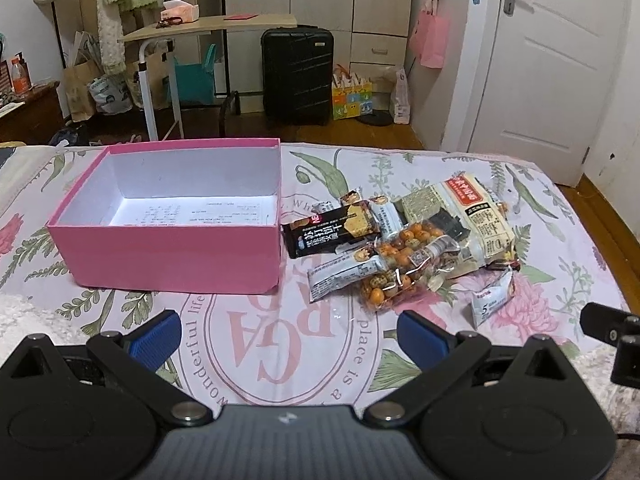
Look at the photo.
[request] For grasp planning purposes, which is wider in reality, the black suitcase near 298,66 or the pink box near 134,237?
[reply] the black suitcase
[request] In terms of the image's left and right, which way does the red label near 461,186 go to reach the pink box near 134,237?
[reply] left
[request] For a robot that picked up the red label near 461,186, which way would it carry it to reach the black suitcase near 298,66, left or right in the frame?
[reply] left
[request] If the robot picked up the black cracker packet near 317,233, which horizontal direction would it need to carry it to reach the pink box near 134,237?
[reply] left
[request] to bring the black cracker packet near 317,233 to the black suitcase near 298,66, closer to camera or farther from camera?
[reply] farther
[request] To get the black suitcase near 298,66 onto the red label near 461,186, is the required image direction down or up?
[reply] down
[request] Would carrying the pink box near 134,237 to the black suitcase near 298,66 move it farther from the camera or closer to the camera?
[reply] farther
[request] Relative to where the red label near 461,186 is, is the black suitcase near 298,66 farther from the lens or closer to it?
[reply] farther
